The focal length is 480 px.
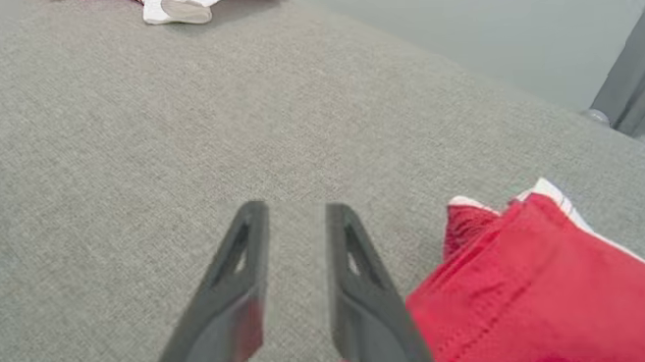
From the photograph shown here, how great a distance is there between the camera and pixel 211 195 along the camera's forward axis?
244 millimetres

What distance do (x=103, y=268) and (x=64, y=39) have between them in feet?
0.74

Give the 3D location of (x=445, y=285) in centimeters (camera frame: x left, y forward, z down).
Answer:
(-3.7, 15.3, 3.2)

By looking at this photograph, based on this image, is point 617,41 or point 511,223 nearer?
point 511,223

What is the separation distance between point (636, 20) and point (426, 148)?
420 mm

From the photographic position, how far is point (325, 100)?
319mm

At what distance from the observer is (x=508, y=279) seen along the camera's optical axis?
6.04 inches

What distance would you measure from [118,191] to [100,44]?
16.5 cm

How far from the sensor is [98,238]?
0.22 m

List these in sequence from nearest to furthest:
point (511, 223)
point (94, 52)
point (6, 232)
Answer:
point (511, 223), point (6, 232), point (94, 52)

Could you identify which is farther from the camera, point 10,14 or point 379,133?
point 10,14

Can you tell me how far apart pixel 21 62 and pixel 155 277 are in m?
0.22

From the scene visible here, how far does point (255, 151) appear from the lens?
0.892 ft

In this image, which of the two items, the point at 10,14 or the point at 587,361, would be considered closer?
the point at 587,361

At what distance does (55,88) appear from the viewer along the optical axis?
300mm

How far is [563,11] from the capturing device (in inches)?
23.49

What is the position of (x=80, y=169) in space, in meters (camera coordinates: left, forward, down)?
(0.130, 0.250, -0.006)

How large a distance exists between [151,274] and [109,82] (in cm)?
16.2

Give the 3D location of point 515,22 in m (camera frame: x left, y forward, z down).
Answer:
(-0.245, 0.634, -0.203)

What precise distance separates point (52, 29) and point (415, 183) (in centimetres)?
30.4

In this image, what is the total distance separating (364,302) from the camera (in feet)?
0.25

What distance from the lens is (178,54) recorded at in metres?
0.35

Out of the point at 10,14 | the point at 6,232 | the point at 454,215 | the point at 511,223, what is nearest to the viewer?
the point at 511,223
